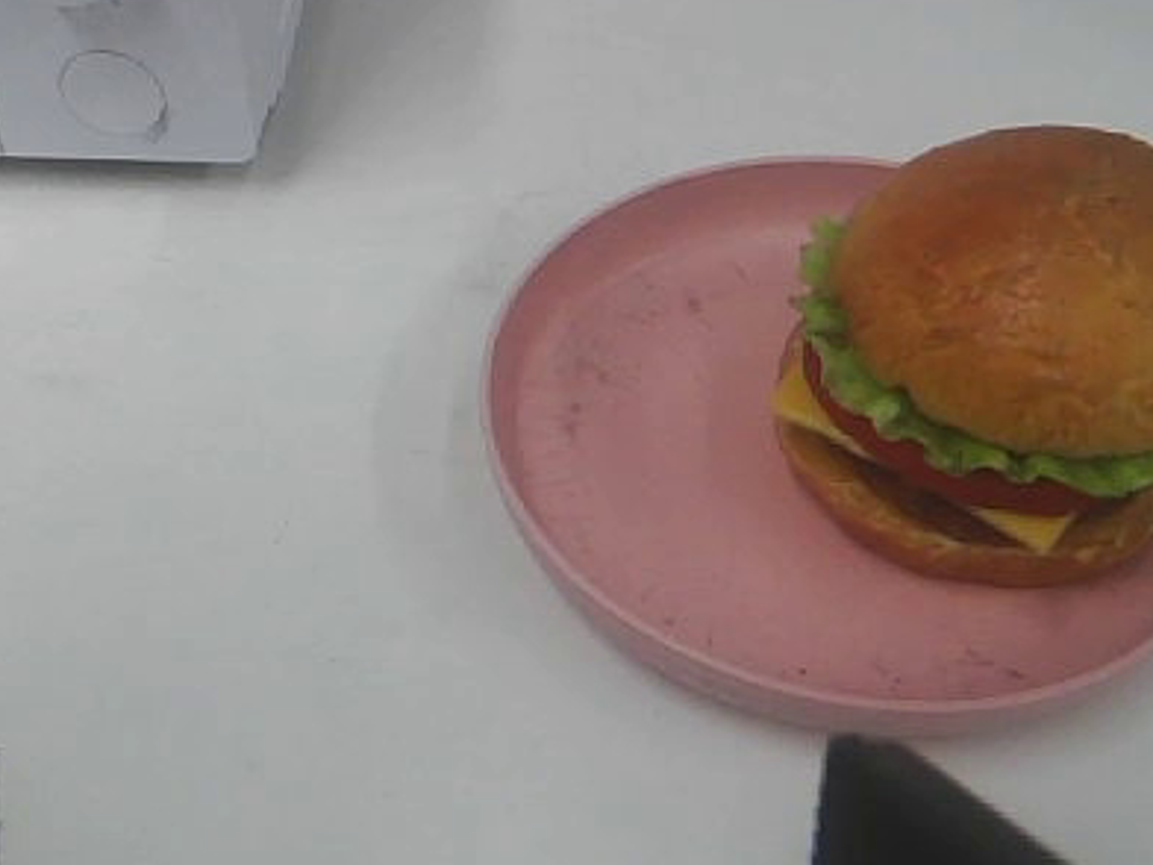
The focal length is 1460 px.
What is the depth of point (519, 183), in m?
0.533
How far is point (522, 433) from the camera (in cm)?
45.3
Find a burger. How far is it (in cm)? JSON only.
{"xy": [1036, 330], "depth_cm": 35.0}
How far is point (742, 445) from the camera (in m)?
0.445
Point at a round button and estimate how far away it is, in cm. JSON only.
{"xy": [116, 95], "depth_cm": 50.7}
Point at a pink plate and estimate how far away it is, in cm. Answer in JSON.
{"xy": [657, 504], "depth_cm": 43.2}
